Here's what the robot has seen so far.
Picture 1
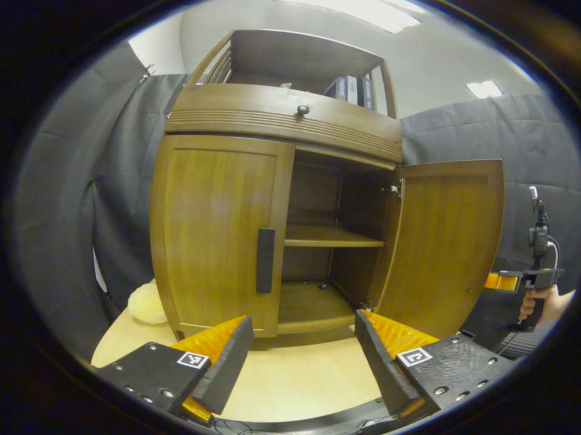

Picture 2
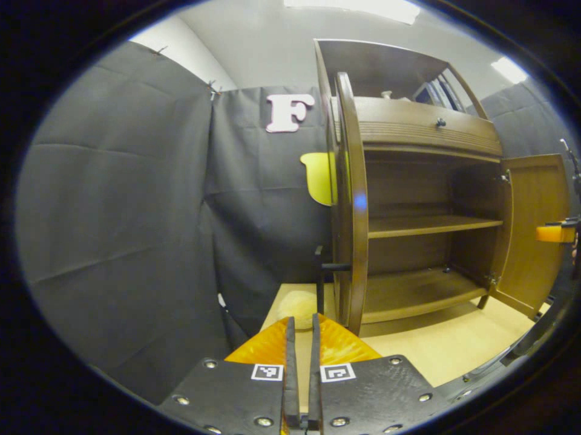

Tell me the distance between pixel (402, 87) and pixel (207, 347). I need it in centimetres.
171.5 cm

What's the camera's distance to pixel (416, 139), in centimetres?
36.7 cm

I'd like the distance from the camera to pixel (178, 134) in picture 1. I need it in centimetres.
32.4 cm

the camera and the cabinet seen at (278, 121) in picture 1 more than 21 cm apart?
yes

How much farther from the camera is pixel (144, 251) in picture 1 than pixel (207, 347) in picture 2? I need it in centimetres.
12.3 cm

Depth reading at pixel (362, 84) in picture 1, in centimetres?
54.0 cm

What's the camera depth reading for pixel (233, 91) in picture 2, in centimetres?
97.0 cm

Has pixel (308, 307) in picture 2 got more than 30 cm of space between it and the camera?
yes

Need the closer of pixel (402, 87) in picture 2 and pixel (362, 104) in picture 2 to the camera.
pixel (362, 104) in picture 2

